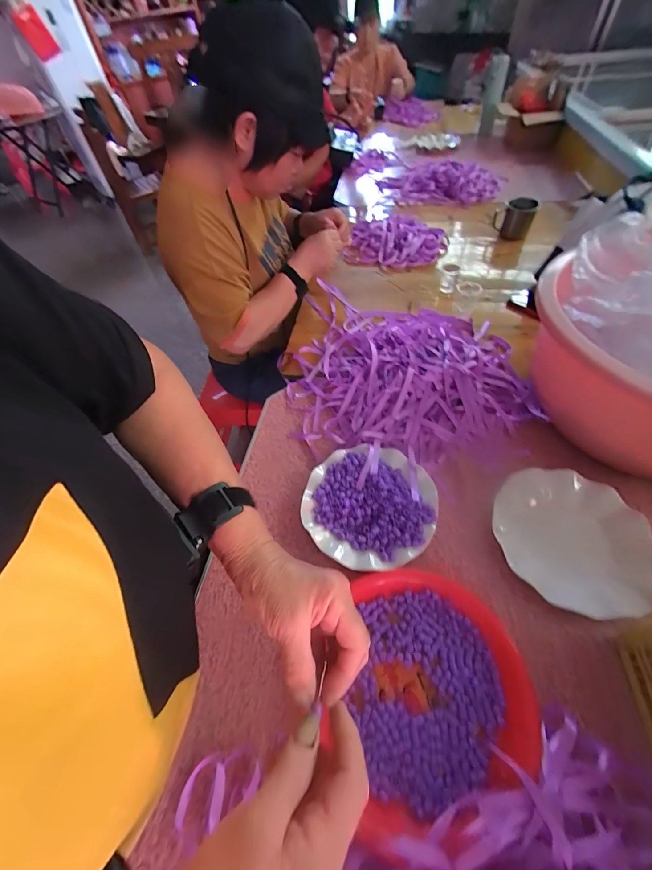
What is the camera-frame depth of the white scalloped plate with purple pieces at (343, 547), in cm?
48.0
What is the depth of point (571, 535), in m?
0.420
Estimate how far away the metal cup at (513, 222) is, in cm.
94.5
